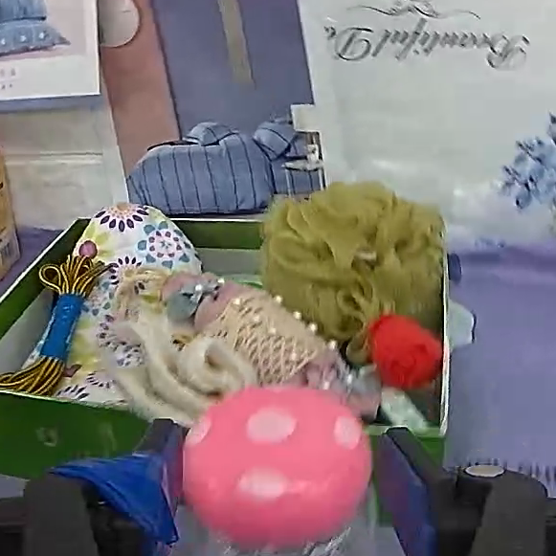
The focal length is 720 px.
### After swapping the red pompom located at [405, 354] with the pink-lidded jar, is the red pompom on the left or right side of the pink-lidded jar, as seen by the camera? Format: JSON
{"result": "left"}

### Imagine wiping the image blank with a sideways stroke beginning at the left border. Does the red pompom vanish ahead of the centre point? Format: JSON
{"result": "no"}

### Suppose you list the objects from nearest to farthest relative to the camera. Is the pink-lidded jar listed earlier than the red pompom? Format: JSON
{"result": "yes"}

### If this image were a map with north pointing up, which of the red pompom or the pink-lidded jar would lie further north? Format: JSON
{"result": "the red pompom"}

